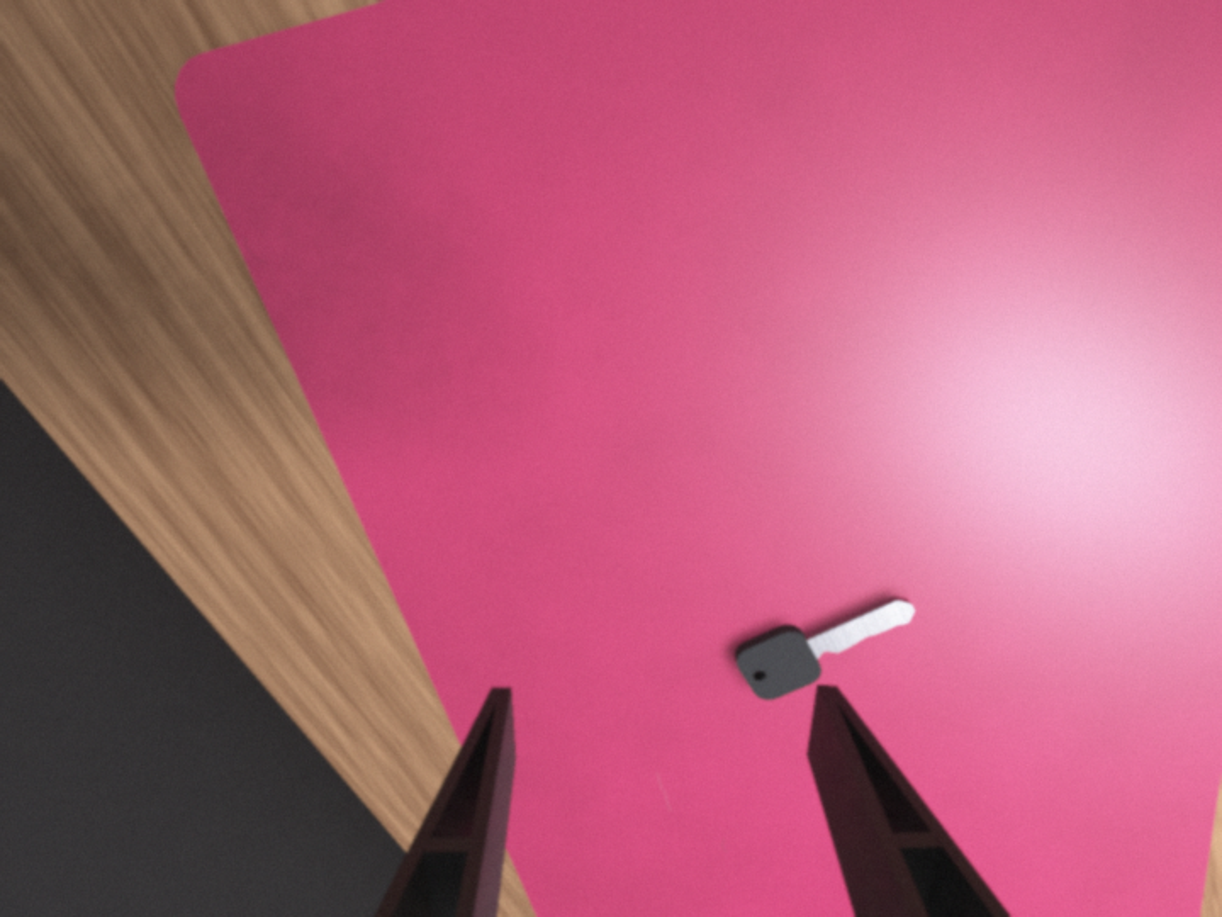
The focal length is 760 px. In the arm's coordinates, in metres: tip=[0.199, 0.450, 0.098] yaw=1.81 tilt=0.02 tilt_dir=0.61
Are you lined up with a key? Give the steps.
Key: pixel (800, 652)
Going straight down, the gripper lands at: (638, 492)
Gap right in the image ≈ 0.047 m
Gap up in the image ≈ -0.051 m
Image right, in the arm's axes = (cos(yaw), sin(yaw)) = (cos(1.81), sin(1.81)) = (-0.237, 0.972)
Image up, in the arm's axes = (-sin(yaw), cos(yaw)) = (-0.972, -0.237)
Move = gap right · image right + gap up · image up = 0.047 · (-0.237, 0.972) + (-0.051) · (-0.972, -0.237) = (0.038, 0.058) m
Goal = tip + move = (0.199, 0.450) + (0.038, 0.058) = (0.237, 0.508) m
Distance to move = √(0.038² + 0.058²) = 0.069 m
Lined up (within 0.02 m)? 0.069 ≥ 0.02, so no
